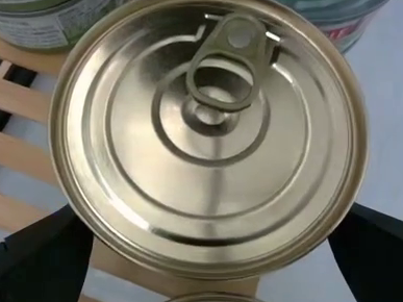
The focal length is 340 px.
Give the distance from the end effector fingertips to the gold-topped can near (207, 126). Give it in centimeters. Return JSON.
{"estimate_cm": 3.0}
